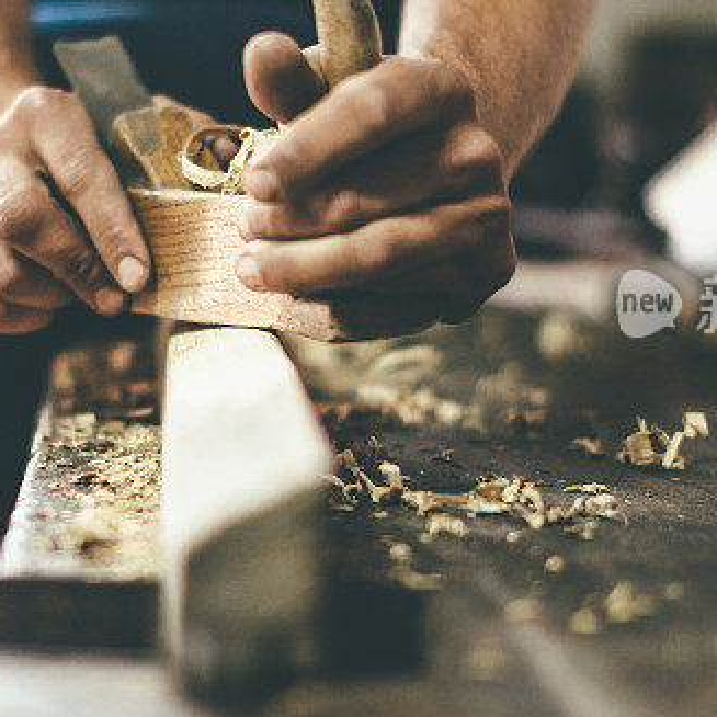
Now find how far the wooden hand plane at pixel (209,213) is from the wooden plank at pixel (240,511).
0.205m
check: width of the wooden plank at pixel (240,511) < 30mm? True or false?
False
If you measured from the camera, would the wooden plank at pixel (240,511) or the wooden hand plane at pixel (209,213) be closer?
The wooden plank
